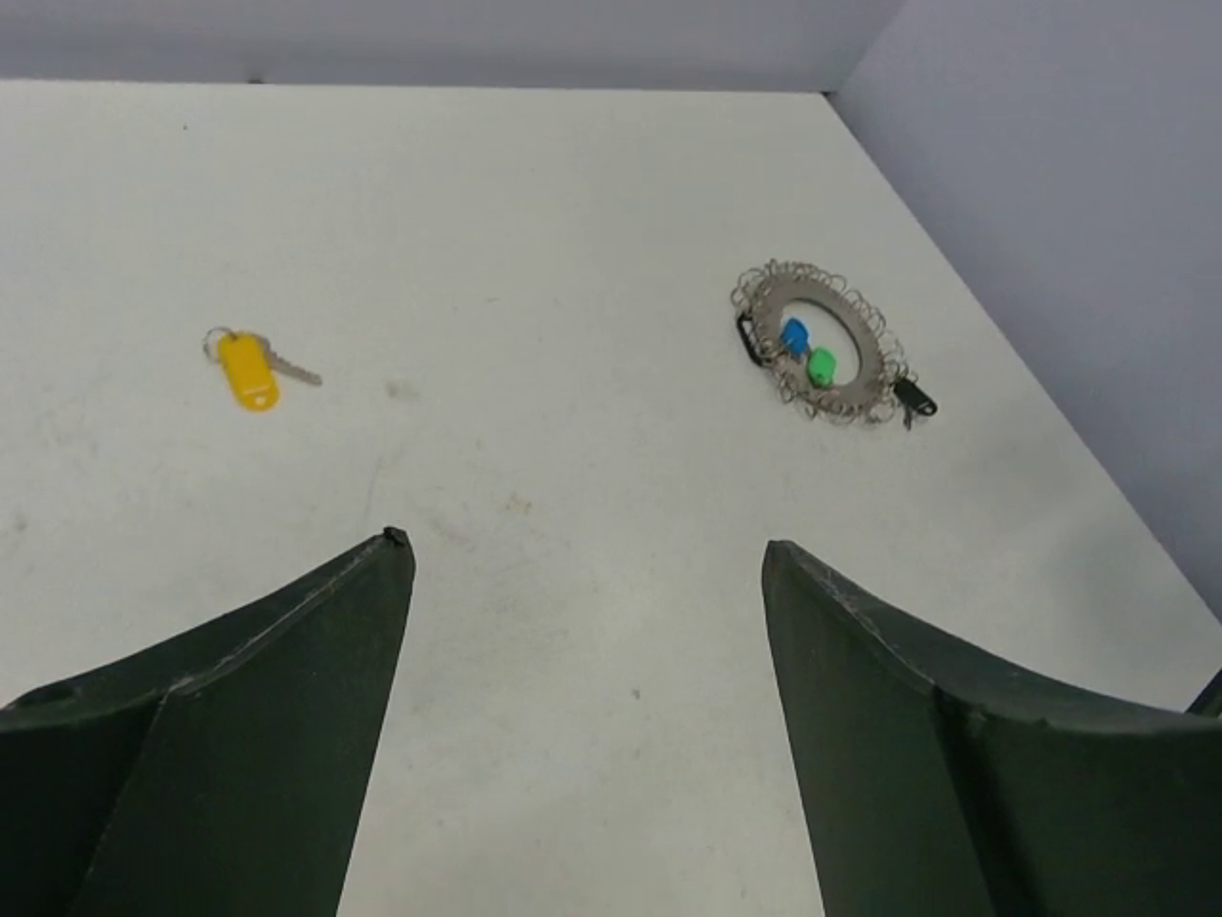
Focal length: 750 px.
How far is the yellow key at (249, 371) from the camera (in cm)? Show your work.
True size ≈ 5.2 cm
Edges: (223, 329), (271, 405)
Apparent size = √((271 - 223)² + (405 - 329)²) = 90 px
Depth = focal length × true size / apparent size = 750 × 5.2 / 90 = 43.3 cm
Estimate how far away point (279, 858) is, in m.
0.093
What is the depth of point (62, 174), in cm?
42.3
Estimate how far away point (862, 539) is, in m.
0.545
